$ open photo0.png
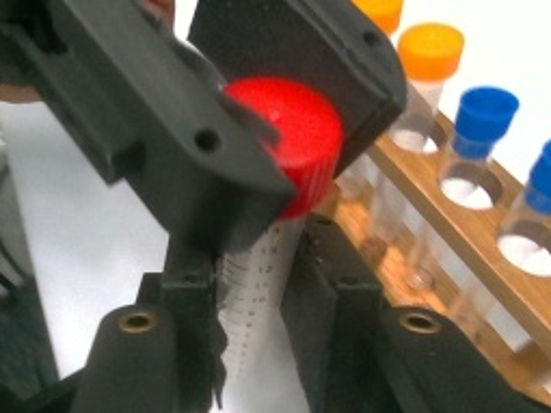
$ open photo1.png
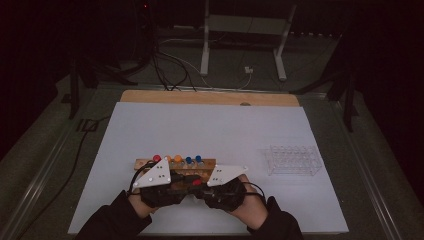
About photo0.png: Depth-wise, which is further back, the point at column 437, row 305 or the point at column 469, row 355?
the point at column 437, row 305

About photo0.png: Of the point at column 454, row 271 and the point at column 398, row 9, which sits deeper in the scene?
the point at column 454, row 271

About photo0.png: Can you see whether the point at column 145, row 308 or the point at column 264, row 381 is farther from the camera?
the point at column 264, row 381

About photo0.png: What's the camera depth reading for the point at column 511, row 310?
roughly 0.16 m

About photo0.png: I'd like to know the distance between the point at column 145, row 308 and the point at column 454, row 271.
roughly 0.22 m

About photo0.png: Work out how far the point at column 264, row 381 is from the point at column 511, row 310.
roughly 0.11 m

